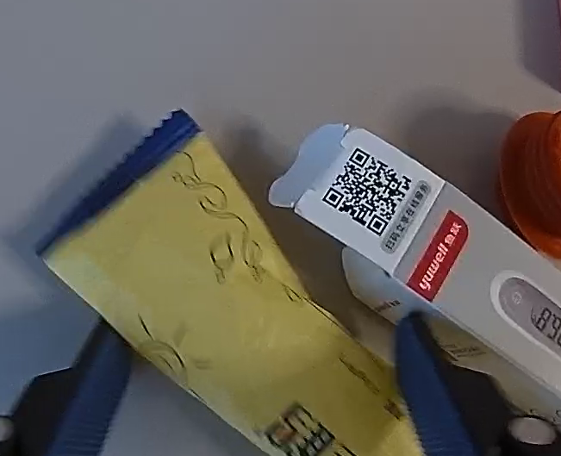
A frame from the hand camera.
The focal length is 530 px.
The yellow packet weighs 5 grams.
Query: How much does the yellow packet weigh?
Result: The yellow packet weighs 5 grams.
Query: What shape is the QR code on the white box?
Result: square
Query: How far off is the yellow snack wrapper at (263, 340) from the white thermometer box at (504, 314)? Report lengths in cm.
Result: 5.3 centimeters.
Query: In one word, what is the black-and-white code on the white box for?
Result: scanning
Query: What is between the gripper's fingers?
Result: a yellow packet
